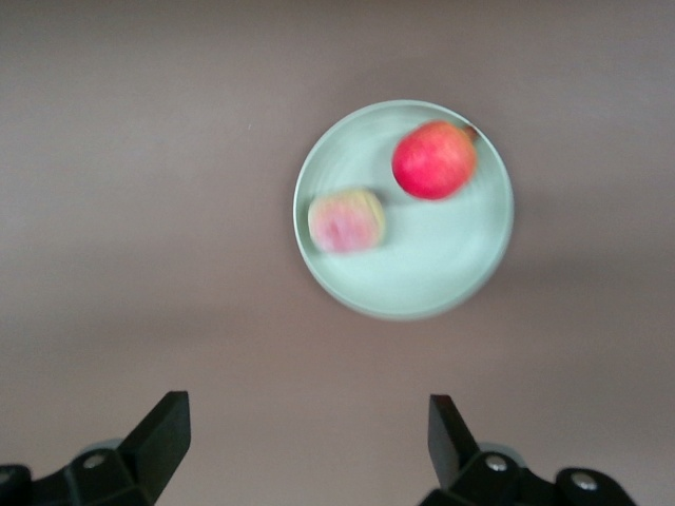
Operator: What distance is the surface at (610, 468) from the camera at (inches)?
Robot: around 19.6 inches
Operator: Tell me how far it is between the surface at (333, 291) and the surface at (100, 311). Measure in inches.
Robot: around 11.4 inches
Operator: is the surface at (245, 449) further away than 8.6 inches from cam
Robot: yes
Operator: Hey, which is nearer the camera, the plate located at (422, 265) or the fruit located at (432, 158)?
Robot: the fruit
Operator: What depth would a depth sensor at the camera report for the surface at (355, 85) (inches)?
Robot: around 16.7 inches
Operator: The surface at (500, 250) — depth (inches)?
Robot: around 17.1 inches
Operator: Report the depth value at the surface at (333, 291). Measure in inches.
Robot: around 18.1 inches
